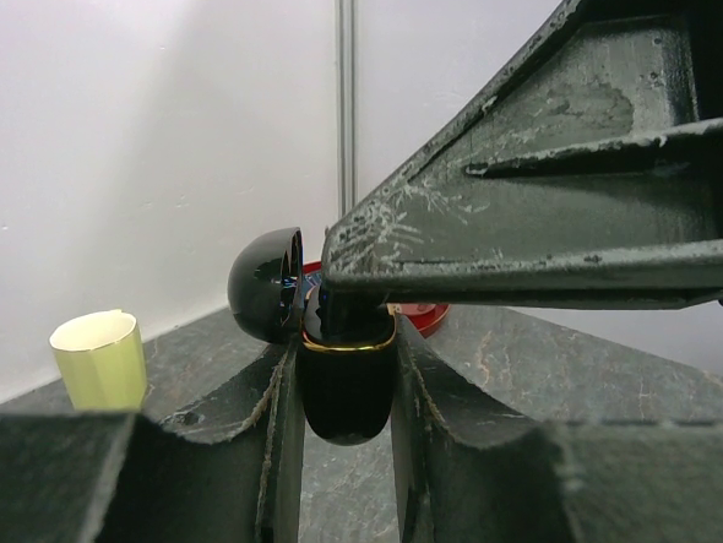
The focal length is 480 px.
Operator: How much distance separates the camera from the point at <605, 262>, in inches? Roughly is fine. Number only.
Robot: 3
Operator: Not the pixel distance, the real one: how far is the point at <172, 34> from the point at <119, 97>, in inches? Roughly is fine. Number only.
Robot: 5
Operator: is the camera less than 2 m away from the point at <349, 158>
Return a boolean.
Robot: True
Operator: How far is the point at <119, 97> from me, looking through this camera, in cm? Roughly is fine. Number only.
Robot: 62
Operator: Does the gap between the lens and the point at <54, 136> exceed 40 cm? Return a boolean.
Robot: True
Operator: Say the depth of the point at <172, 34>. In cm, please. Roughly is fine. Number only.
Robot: 65
